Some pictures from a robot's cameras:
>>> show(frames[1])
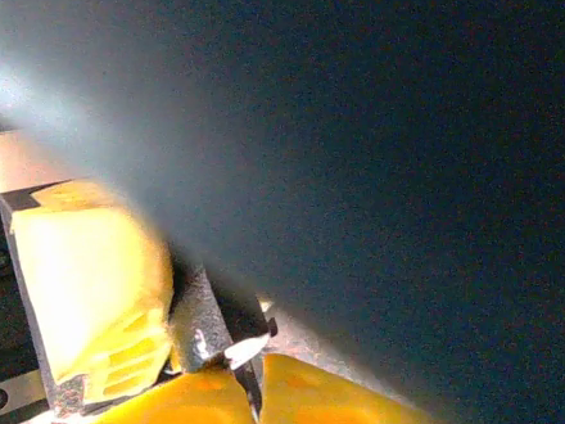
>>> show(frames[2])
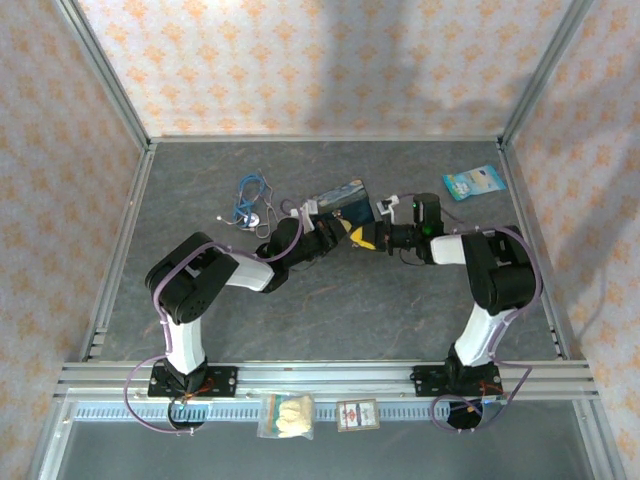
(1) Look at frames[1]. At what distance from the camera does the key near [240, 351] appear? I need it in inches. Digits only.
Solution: 3.3
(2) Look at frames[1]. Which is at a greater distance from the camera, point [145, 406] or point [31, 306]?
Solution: point [31, 306]
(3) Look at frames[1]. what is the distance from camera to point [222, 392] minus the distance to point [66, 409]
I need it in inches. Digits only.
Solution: -1.5
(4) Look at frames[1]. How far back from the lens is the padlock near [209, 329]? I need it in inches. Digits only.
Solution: 3.4
